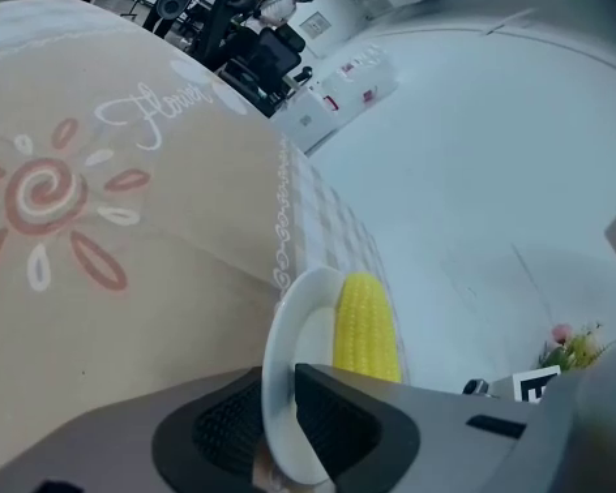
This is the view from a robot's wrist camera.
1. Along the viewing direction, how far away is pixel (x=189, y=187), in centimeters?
Somewhere near 11.7 cm.
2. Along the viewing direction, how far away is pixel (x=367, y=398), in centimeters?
Somewhere near 6.0 cm.
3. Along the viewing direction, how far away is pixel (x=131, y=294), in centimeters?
Somewhere near 6.3 cm.
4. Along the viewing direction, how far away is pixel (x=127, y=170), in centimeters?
Somewhere near 8.2 cm.
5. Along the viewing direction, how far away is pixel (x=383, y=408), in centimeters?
Somewhere near 5.3 cm.
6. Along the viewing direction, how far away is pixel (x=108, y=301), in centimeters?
Somewhere near 5.3 cm.
